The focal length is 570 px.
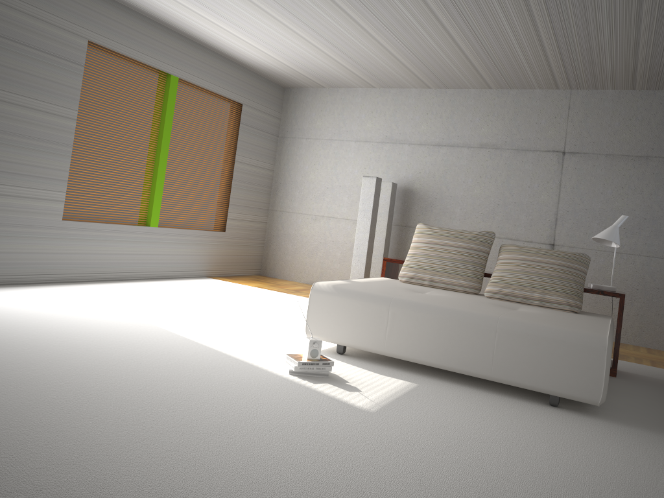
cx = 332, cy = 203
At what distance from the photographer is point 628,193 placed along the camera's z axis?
7125mm

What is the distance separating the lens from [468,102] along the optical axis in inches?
321

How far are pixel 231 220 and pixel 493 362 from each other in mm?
5504

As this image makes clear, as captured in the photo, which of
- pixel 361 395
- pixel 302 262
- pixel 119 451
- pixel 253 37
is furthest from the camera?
pixel 302 262

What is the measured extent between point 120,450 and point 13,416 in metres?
0.57

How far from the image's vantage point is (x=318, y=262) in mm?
8988

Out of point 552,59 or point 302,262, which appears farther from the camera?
point 302,262

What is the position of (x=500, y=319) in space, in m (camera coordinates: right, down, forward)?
(1.14, 0.78, 3.87)

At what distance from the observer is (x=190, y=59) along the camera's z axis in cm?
749

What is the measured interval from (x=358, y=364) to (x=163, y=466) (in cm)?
218

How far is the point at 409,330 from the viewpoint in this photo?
13.5 ft

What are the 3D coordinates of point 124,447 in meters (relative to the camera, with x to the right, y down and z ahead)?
(-0.83, 0.98, 2.30)

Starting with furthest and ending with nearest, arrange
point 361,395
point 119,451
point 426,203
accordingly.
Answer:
point 426,203 → point 361,395 → point 119,451

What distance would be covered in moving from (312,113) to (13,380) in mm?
6914

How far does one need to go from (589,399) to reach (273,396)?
1.96 metres

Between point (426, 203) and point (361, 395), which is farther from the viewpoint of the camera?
point (426, 203)

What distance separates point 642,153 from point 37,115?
6.91 meters

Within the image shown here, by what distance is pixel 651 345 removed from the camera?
22.5 feet

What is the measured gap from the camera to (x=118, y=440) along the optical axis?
7.73 feet

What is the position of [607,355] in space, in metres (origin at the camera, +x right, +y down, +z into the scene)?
(1.70, 0.94, 3.54)

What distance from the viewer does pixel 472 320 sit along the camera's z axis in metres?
3.93

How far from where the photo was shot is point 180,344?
410cm

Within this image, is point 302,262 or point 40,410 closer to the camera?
point 40,410
